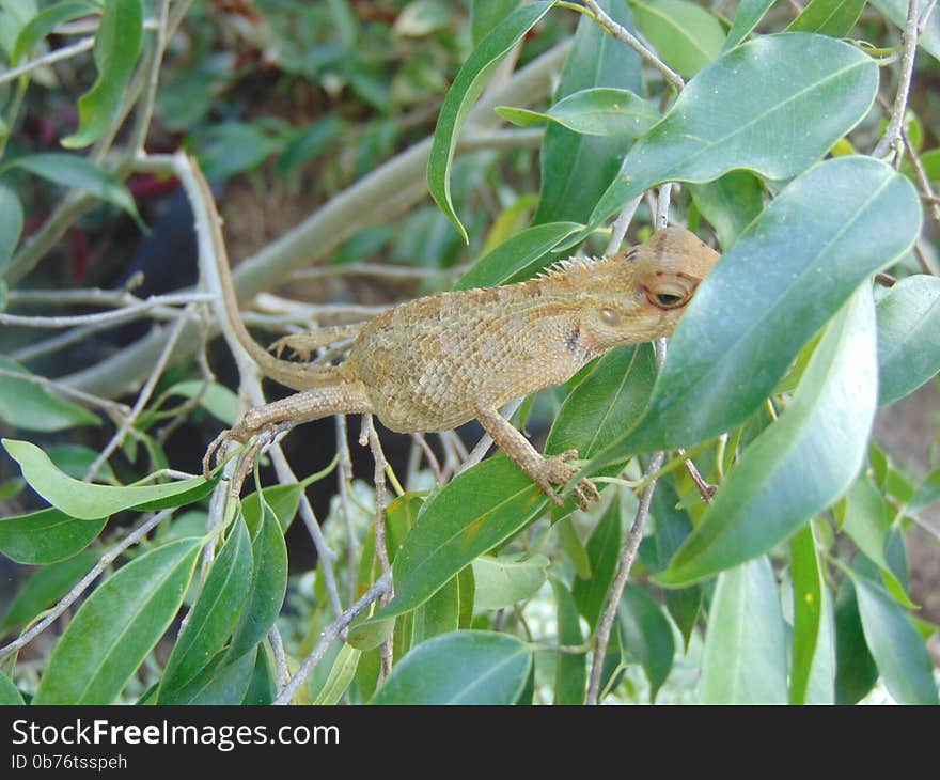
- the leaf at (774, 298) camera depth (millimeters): 284
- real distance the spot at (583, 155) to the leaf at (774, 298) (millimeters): 149
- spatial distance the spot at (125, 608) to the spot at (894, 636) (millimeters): 220
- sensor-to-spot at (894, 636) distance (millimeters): 412
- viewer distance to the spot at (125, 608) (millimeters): 326
